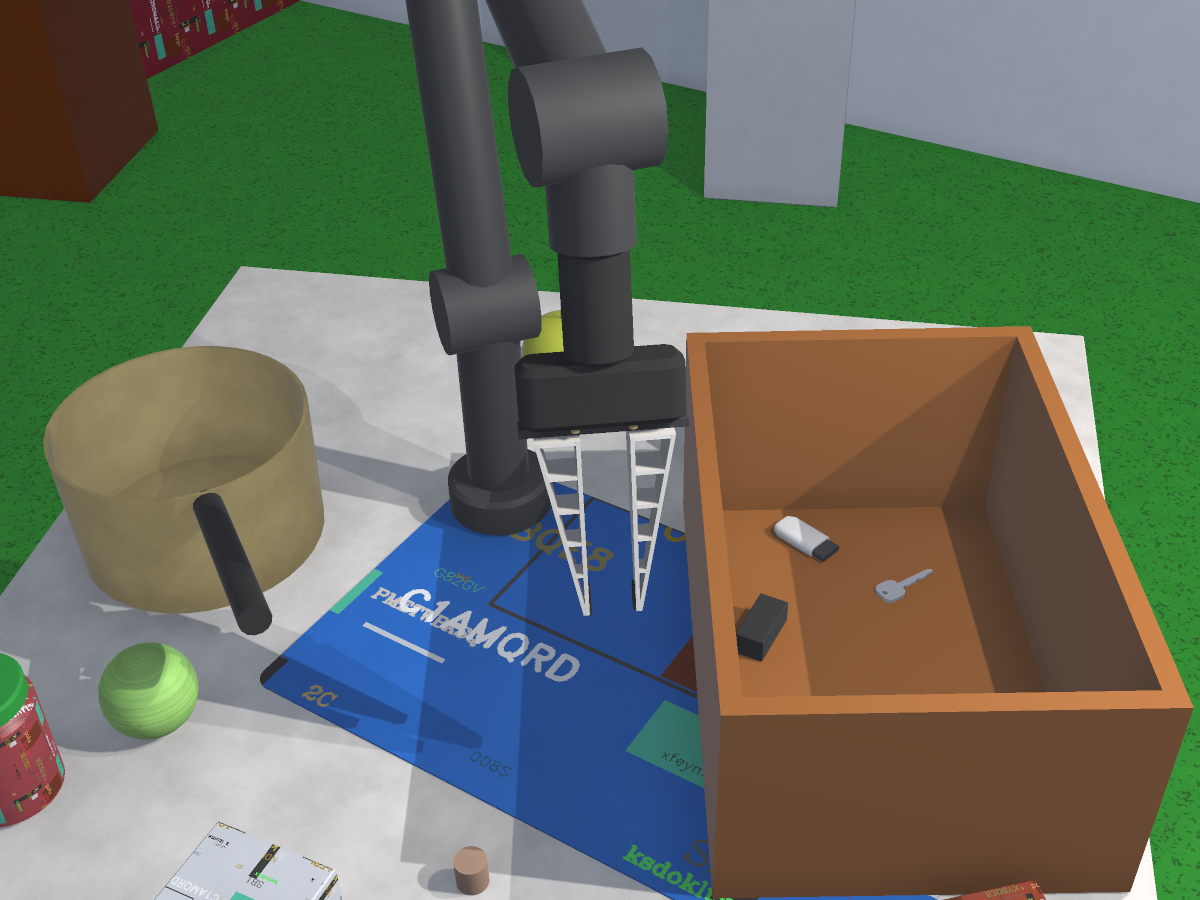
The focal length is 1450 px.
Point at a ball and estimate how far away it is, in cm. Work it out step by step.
Location: (148, 690)
Edge pixels: (112, 726), (183, 656)
Size in pixels = √((183 − 112)² + (726 − 656)²) = 100 px
True size ≈ 6.5 cm
Depth = focal length × true size ÷ size in pixels = 1450 × 6.5 ÷ 100 = 94.2 cm
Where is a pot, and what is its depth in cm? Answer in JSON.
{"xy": [183, 450], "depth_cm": 125.1}
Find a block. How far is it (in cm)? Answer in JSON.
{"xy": [761, 626], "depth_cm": 105.7}
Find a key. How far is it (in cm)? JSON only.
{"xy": [897, 589], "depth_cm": 110.9}
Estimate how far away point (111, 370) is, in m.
1.174
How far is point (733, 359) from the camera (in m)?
1.097
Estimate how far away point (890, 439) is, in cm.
114.5
